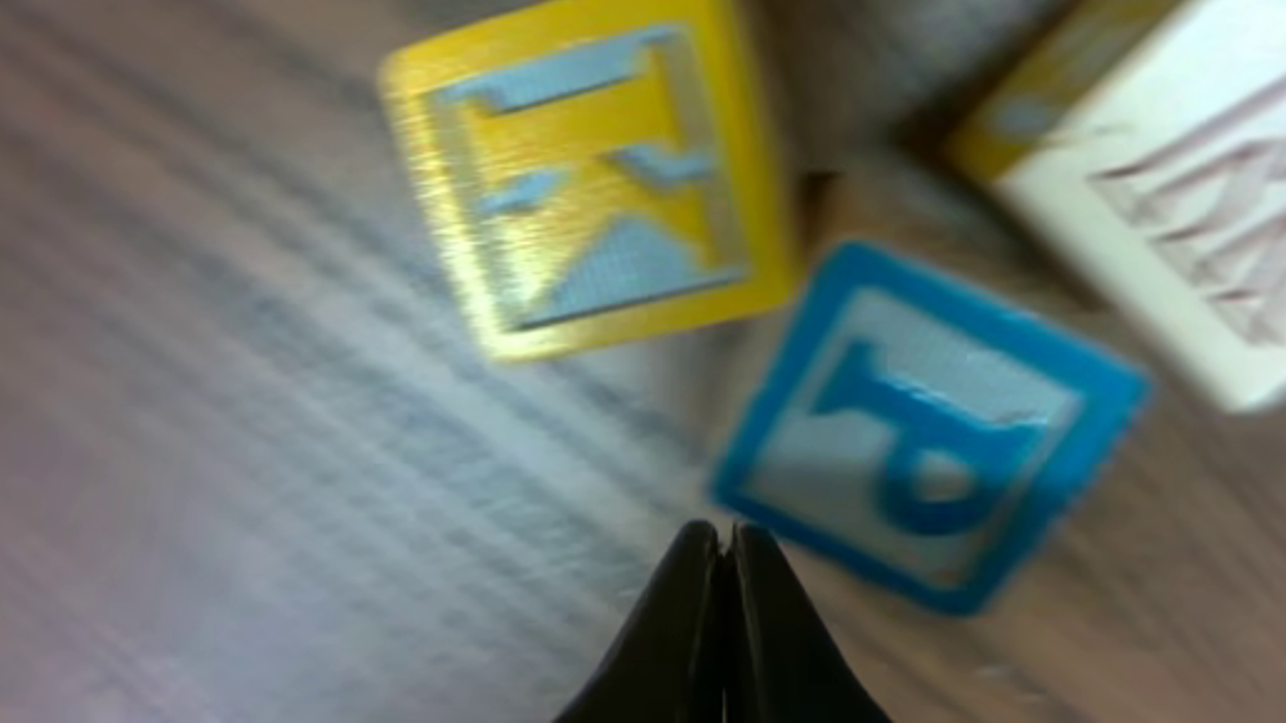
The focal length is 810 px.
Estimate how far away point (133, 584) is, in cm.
12.7
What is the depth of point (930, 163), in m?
0.095
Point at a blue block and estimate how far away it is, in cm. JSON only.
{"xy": [940, 412], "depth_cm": 7.1}
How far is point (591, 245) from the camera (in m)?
0.071
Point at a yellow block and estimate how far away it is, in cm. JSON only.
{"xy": [581, 115], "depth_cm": 6.8}
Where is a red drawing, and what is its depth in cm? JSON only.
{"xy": [1257, 258], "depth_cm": 6.5}
